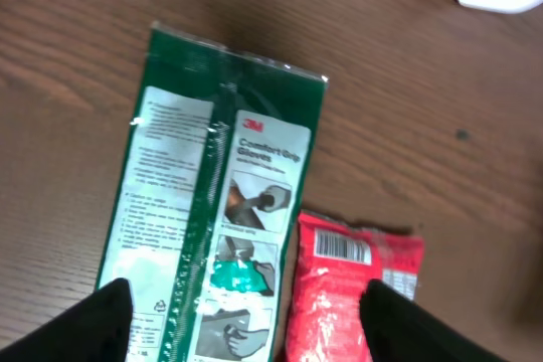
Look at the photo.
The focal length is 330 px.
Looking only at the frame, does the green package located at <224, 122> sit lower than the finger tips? no
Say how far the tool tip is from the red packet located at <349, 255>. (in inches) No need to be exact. 7
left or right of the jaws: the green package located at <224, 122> left
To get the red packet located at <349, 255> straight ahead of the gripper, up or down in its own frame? down
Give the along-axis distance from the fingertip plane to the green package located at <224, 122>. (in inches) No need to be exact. 7
